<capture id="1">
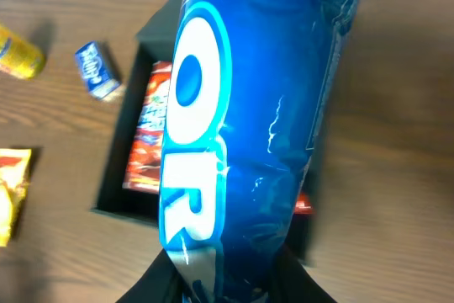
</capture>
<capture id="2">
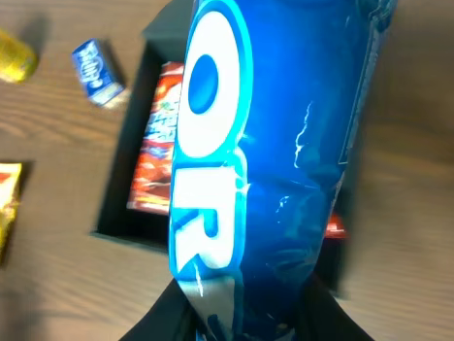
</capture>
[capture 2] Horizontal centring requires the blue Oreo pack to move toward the right.
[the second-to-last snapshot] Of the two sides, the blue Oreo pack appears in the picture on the left.
